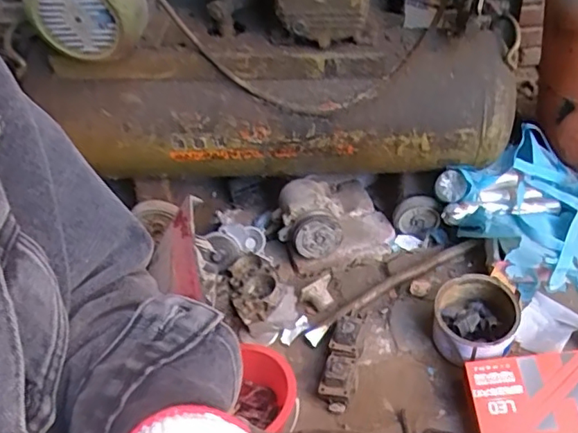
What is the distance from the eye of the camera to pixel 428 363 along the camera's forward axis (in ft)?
3.209

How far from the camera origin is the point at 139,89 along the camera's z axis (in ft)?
3.387

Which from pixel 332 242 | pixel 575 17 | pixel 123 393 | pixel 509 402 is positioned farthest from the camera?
pixel 332 242

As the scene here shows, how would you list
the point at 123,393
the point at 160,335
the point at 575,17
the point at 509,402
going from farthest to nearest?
1. the point at 575,17
2. the point at 509,402
3. the point at 160,335
4. the point at 123,393

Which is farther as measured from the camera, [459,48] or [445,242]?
[445,242]

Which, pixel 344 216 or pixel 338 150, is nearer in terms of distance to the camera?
pixel 338 150

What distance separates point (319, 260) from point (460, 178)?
1.085 feet

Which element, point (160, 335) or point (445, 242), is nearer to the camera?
point (160, 335)

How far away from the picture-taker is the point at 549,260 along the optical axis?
1.013m

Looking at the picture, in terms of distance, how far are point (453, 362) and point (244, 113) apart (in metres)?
0.583

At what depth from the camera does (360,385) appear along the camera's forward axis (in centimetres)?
97.0

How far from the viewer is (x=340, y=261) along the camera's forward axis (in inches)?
45.61

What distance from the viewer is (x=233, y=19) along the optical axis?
1.032 m

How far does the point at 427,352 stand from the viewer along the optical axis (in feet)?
3.253

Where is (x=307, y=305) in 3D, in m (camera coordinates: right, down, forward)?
(0.040, 0.174, 1.085)

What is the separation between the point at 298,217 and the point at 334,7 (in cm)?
40.1

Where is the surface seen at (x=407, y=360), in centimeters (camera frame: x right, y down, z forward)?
(21.9, 26.6, 98.9)

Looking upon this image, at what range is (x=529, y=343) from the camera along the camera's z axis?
3.186 feet

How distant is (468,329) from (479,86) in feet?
1.470

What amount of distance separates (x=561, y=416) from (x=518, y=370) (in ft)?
0.322

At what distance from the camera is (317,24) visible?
0.927m

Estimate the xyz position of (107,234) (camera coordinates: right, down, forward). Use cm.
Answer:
(-10.9, 1.2, 36.5)

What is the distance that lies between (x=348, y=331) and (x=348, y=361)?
0.061 meters
